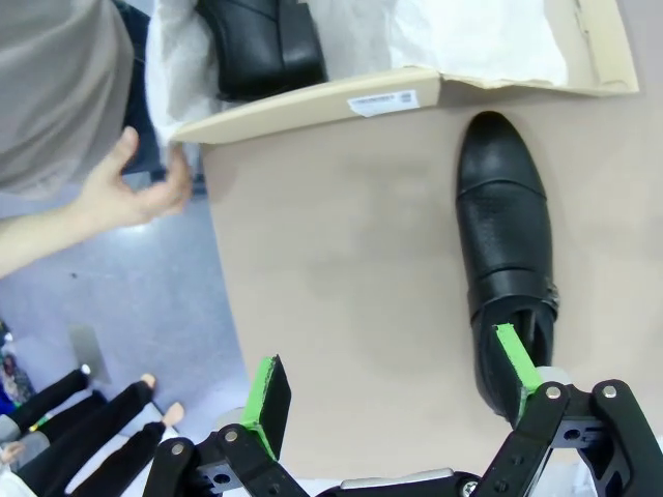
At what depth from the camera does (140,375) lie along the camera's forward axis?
1775 millimetres

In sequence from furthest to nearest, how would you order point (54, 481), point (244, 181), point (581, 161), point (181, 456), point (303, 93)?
point (54, 481), point (244, 181), point (581, 161), point (303, 93), point (181, 456)

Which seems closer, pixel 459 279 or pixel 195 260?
pixel 459 279

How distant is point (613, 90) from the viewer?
0.869ft

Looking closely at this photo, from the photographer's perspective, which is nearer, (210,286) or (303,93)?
(303,93)

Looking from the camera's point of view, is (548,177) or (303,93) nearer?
(303,93)

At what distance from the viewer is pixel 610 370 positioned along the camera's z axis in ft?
1.127

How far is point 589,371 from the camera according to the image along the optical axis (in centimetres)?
35.0

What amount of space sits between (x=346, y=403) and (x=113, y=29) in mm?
609

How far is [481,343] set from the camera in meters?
0.285

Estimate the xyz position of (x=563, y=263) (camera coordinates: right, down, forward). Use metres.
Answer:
(0.232, 0.009, 0.334)

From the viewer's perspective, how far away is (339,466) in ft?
1.457

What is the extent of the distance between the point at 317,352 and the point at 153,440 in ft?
5.517

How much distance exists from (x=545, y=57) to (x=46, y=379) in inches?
123.09

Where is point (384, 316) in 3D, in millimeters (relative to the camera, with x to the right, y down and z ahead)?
(52, 64, 386)

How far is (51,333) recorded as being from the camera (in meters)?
1.922

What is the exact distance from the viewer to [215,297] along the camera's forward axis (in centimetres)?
151.8

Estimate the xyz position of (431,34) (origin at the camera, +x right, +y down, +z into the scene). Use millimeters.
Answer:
(63, -143, 210)

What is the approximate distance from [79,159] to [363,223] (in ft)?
1.353

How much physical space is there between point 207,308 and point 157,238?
379mm

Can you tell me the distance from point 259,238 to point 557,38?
376 millimetres

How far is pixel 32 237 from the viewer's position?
318 mm

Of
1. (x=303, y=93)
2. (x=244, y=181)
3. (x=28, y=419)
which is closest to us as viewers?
(x=303, y=93)
